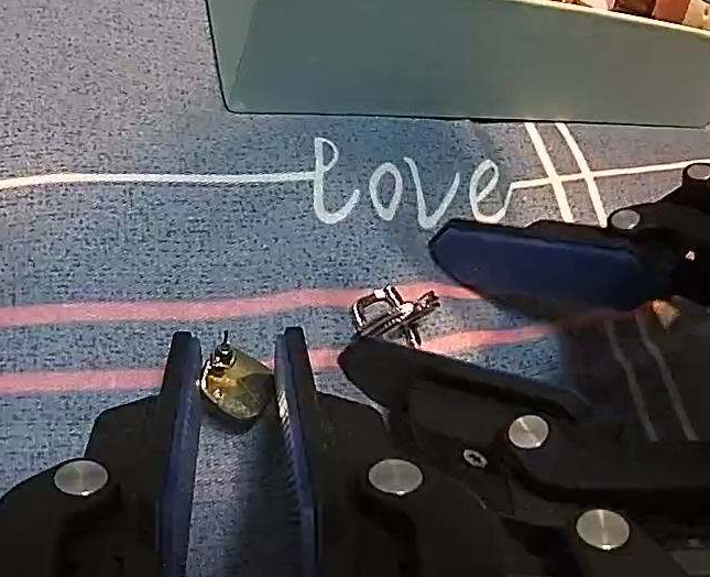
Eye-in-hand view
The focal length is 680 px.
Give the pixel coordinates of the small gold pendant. 237,383
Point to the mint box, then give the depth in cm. 473,75, 18.1 cm
